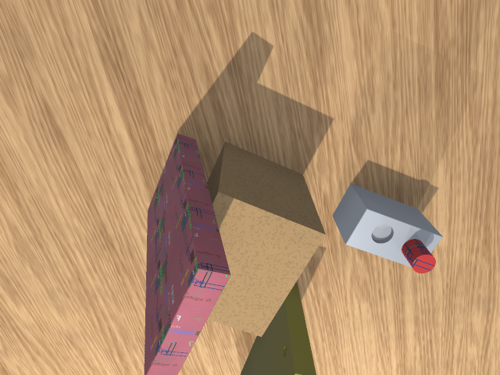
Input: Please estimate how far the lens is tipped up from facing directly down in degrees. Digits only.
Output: 25
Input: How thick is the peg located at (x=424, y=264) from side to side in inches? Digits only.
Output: 0.9
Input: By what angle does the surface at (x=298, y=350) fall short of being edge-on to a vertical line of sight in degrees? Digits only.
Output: 0
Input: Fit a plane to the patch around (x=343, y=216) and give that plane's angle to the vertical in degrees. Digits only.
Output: 0
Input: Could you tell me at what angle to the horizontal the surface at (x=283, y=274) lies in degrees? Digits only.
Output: 0
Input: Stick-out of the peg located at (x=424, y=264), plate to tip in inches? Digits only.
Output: 1.1
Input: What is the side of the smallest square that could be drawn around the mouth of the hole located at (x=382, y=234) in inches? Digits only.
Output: 0.9
